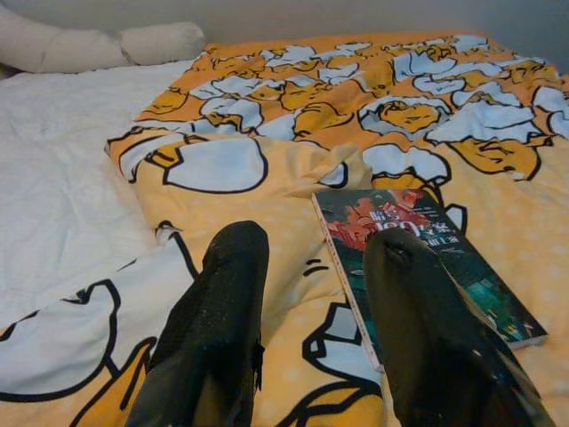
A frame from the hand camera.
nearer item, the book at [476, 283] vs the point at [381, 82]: book at [476, 283]
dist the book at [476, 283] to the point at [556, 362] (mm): 80
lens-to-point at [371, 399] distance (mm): 230
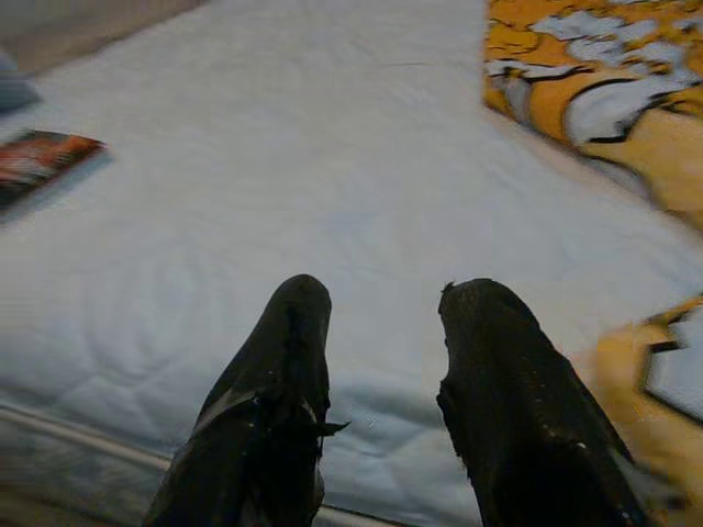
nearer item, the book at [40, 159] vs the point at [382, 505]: point at [382, 505]
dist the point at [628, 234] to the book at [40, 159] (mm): 593
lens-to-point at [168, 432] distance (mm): 301
